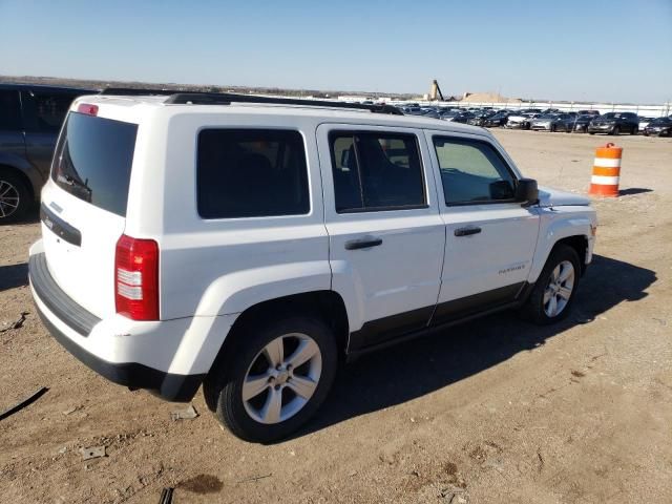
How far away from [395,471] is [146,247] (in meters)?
1.78

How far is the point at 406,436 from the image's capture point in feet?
11.1

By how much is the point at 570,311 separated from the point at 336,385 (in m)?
2.80

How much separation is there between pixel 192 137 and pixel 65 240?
0.96m

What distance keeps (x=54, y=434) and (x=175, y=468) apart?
2.61 feet

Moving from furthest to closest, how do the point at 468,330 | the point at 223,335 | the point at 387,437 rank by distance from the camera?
the point at 468,330 > the point at 387,437 > the point at 223,335

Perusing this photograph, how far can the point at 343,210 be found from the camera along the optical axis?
327 cm

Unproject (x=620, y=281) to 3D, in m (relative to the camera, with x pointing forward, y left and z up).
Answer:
(6.54, -3.32, -0.35)

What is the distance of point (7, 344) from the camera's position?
4195mm

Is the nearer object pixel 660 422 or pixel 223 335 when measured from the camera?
pixel 223 335

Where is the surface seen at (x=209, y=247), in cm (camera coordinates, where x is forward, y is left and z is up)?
(271, 61, 2)

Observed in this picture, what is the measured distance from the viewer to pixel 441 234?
3.74 metres

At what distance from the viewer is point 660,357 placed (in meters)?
4.60

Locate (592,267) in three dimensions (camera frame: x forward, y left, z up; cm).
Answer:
(708, -325, -19)

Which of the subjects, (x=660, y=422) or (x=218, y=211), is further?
(x=660, y=422)

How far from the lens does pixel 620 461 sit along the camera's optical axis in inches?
127

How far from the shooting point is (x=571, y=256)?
5117 millimetres

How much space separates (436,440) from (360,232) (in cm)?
133

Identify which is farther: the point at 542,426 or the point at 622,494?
the point at 542,426

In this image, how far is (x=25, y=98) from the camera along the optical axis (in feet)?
24.8

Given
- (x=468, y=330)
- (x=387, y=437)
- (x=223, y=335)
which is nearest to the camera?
(x=223, y=335)

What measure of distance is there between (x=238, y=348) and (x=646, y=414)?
2.77 meters

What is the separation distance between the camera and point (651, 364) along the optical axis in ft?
14.6
